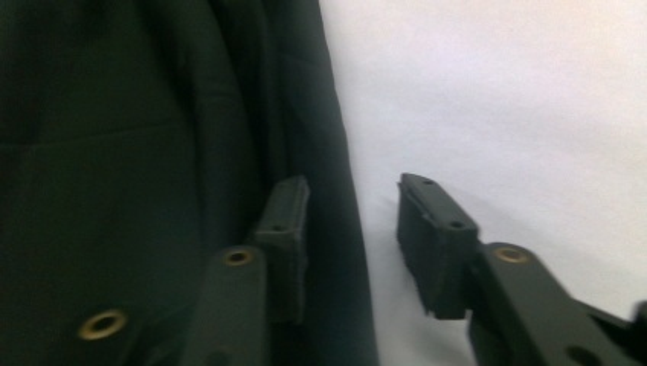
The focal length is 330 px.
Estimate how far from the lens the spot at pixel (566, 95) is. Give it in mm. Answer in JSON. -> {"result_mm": 136}
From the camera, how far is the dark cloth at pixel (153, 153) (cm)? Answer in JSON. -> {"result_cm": 15.5}
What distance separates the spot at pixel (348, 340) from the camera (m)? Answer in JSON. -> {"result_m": 0.102}
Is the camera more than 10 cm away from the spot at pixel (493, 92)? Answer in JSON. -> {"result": true}
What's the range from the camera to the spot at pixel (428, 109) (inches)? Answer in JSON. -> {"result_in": 5.6}
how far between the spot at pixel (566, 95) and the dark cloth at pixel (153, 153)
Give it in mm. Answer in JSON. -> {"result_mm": 183}
